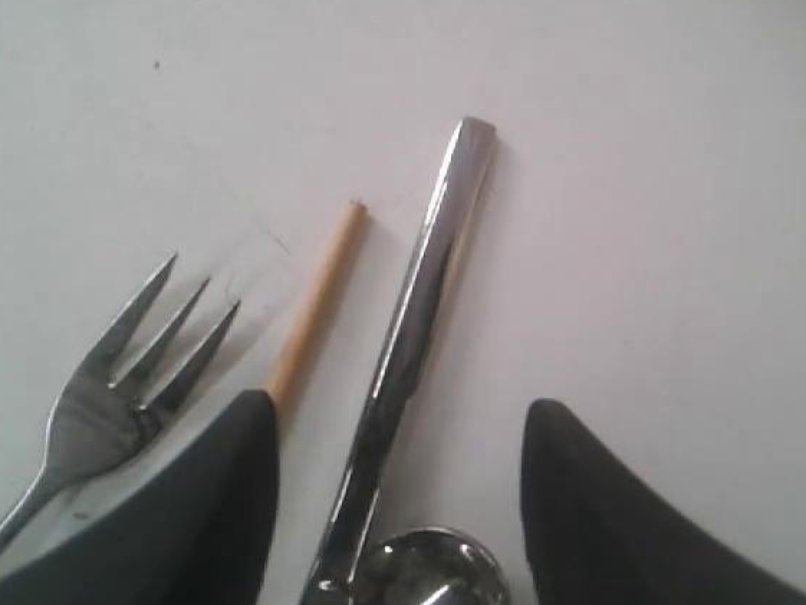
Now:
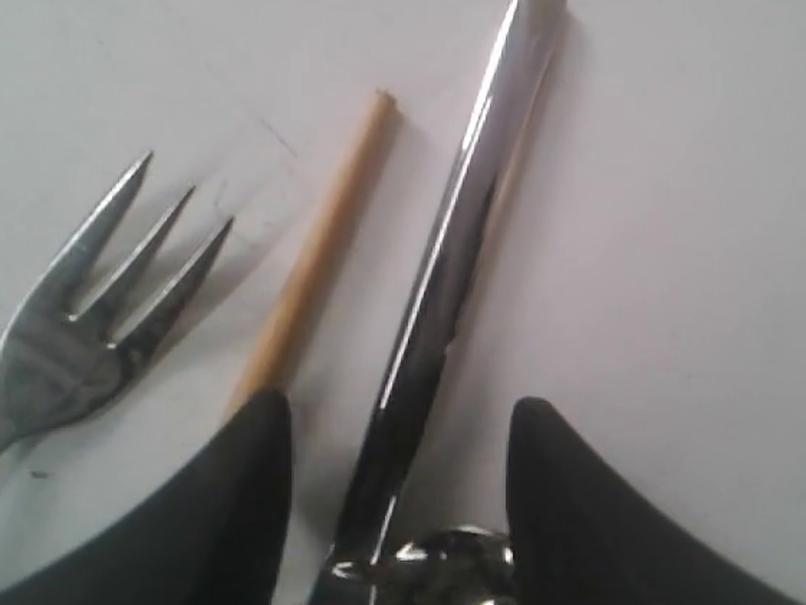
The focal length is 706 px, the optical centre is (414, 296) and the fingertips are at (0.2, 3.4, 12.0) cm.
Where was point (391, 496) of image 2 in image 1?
[365, 522]
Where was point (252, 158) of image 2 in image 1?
[254, 254]
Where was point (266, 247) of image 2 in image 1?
[265, 325]
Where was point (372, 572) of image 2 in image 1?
[349, 587]
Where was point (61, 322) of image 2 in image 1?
[102, 388]
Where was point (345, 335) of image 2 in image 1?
[330, 393]
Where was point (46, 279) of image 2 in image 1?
[91, 354]
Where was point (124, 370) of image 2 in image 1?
[153, 425]
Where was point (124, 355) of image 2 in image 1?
[153, 413]
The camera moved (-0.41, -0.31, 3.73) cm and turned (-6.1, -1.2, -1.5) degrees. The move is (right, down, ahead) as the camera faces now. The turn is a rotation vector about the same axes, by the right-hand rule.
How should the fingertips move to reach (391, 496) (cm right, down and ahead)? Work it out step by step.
In image 1: (365, 522)
Lens distortion: small
With the camera's turn undone = (365, 522) rotated by (6.1, 1.2, 1.5) degrees = (376, 440)
Shift in y = 440 - 496 = -56 px
Pixels from centre = 440 - 296 = 144 px
Depth = (focal length * move down - pixels from centre * move ahead) / shift = (706 * (-0.31) - 144 * 3.73) / (-56) = (-218.86 - 537.12) / (-56) = -755.98 / (-56) = 13.5 cm
Right of the camera = (x - centre x) * depth / focal length = (391 - 414) * 13.5 / 706 = -0.4 cm
Down from the camera = (y - centre y) * depth / focal length = (496 - 296) * 13.5 / 706 = 3.8 cm
Offset = (right, down, depth) - fingertips = (-0.4, 3.8, 13.5) - (0.2, 3.4, 12.0) = (-0.6, 0.4, 1.5) cm
Between the fingers? maybe
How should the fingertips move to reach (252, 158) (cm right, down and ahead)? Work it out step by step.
In image 1: (254, 254)
Lens distortion: small
With the camera's turn undone = (254, 254) rotated by (6.1, 1.2, 1.5) degrees = (270, 174)
Shift in x = 270 - 252 = 18 px
Pixels from centre = 270 - 414 = -144 px
Depth = (focal length * move right - pixels from centre * move ahead) / shift = (706 * (-0.41) - (-144) * 3.73) / 18 = (-289.46 - (-537.12)) / 18 = 247.66 / 18 = 13.8 cm
Right of the camera = (x - centre x) * depth / focal length = (252 - 414) * 13.8 / 706 = -3.2 cm
Down from the camera = (y - centre y) * depth / focal length = (158 - 296) * 13.8 / 706 = -2.7 cm
Offset = (right, down, depth) - fingertips = (-3.2, -2.7, 13.8) - (0.2, 3.4, 12.0) = (-3.4, -6.1, 1.8) cm
Between the fingers? no
